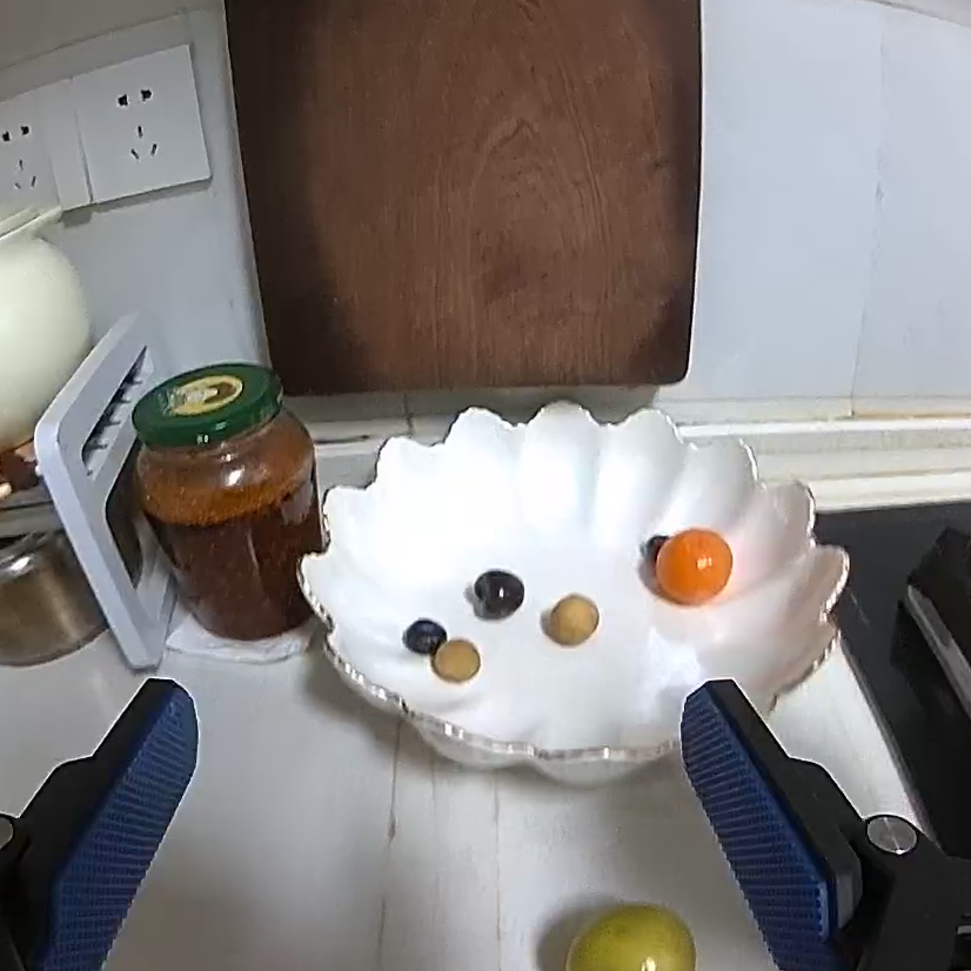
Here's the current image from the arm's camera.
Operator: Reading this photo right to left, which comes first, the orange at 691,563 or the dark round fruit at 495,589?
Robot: The orange
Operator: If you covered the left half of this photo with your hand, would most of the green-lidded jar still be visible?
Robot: No
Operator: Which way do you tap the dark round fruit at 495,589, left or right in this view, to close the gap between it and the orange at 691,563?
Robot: Right
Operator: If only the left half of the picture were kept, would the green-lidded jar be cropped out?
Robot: No
